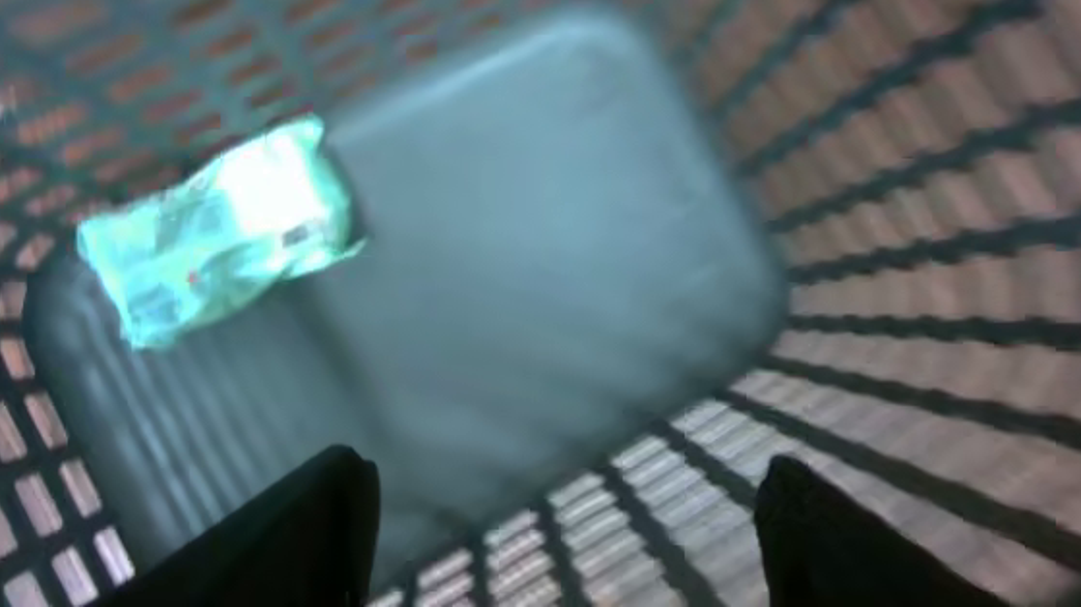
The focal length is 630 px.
the teal-green wrapper width (cm):
7
the teal-green wrapper depth (cm):
30
